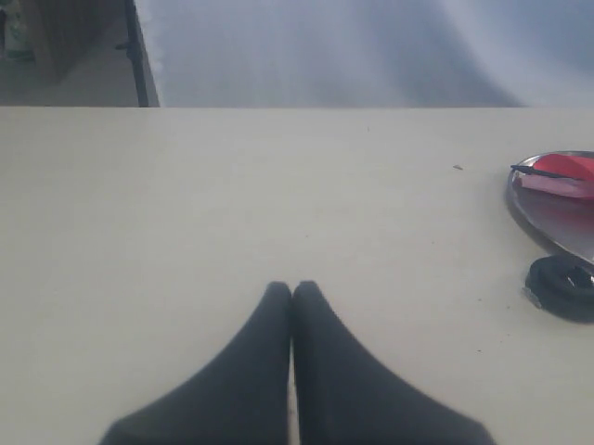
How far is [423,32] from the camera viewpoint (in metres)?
1.014

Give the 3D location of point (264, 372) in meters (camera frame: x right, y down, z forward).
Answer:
(-0.005, 0.027, 0.073)

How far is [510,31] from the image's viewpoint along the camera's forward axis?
40.24 inches

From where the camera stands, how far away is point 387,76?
1.053 meters

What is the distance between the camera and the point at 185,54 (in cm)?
94.6

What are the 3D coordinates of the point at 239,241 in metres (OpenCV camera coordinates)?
(-0.050, 0.036, 0.413)

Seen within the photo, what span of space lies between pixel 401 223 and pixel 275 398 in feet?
1.309

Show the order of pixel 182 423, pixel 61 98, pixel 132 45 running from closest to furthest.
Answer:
pixel 182 423, pixel 132 45, pixel 61 98

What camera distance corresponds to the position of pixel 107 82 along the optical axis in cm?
255.3

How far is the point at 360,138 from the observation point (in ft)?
1.978

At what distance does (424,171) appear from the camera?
0.538 metres

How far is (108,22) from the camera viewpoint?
117.21 inches

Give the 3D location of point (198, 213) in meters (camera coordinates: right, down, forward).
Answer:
(-0.095, 0.011, 0.445)

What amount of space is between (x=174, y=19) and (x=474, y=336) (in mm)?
818

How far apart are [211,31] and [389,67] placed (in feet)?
1.317

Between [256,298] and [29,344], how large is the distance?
15.8 cm

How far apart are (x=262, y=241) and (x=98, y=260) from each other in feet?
0.452

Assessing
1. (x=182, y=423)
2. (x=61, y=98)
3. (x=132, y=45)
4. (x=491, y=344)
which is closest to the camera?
(x=182, y=423)

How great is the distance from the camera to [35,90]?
239.2 centimetres

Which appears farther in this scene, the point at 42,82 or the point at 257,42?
the point at 42,82

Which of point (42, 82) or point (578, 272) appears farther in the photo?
point (42, 82)

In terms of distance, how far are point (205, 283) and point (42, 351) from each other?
11.9 cm

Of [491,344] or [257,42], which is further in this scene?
[257,42]
